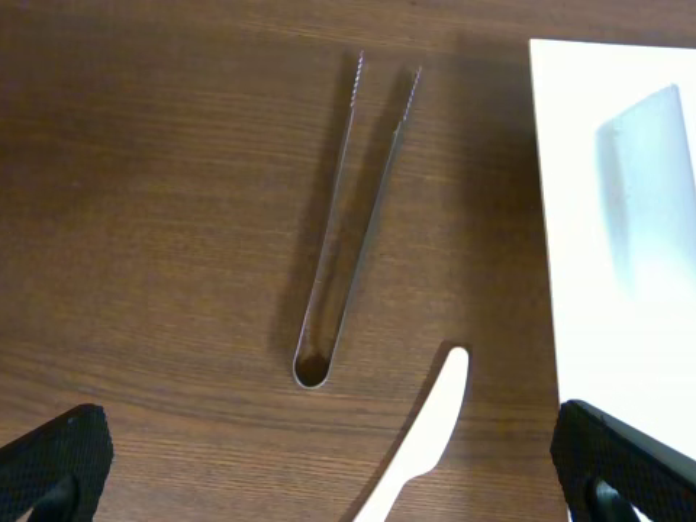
The z-distance from the camera to point [467, 395] is 28.3 centimeters.
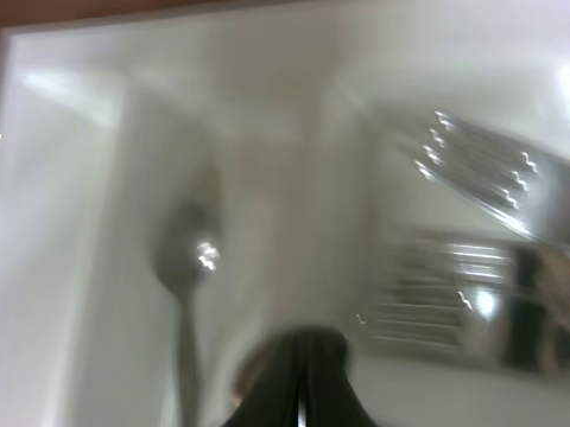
The z-distance from the camera to point [127, 392] is 16.9 centimeters.
